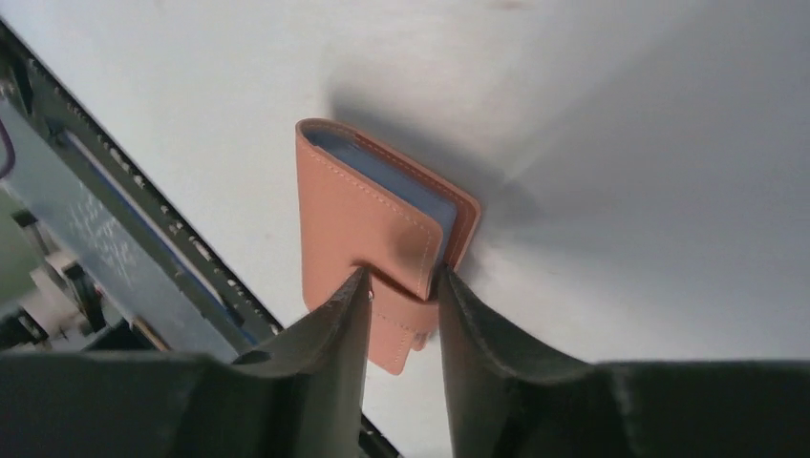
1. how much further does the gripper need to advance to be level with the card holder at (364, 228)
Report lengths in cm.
1.4 cm
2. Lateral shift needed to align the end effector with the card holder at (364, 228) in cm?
1.5 cm left
